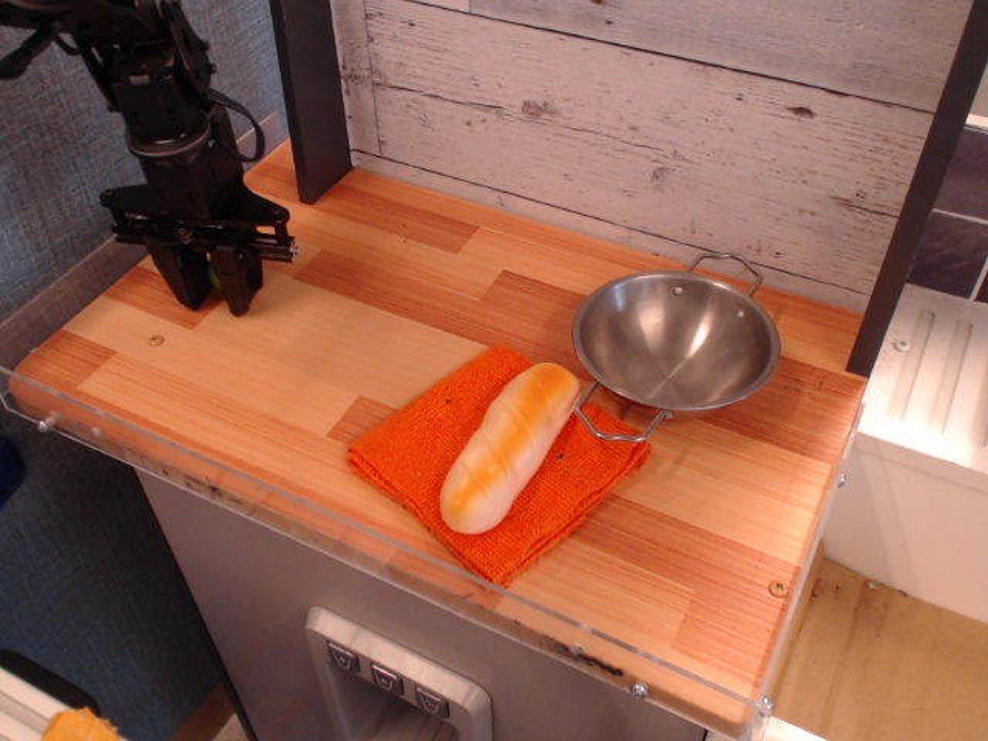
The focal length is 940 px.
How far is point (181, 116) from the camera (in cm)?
43.3
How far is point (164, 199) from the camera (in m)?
0.468
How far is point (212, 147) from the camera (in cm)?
46.6
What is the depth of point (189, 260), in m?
0.514
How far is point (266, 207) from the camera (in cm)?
47.9
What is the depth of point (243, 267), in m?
0.490
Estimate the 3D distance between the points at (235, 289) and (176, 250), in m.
0.036
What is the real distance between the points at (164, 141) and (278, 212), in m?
0.064
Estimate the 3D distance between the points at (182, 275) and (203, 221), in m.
0.048
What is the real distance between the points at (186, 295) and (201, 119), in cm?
10.5
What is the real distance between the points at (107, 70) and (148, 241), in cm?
9.2
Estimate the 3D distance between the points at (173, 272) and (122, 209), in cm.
4.1
